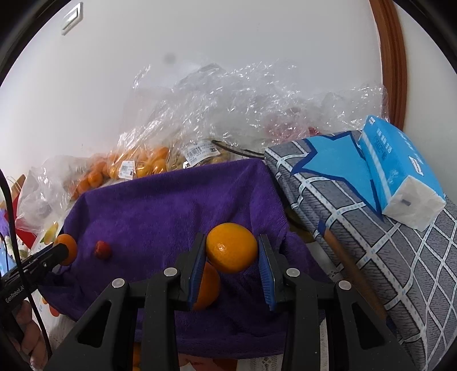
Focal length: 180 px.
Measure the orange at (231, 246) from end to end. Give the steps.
Physical size ≈ 3.1 cm
Edge pixels: (213, 265), (248, 230)
Apparent size = √((248 - 213)² + (265 - 230)²) = 49 px
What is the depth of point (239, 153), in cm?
25.9
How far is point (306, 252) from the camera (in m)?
0.12
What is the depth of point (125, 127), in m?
0.34
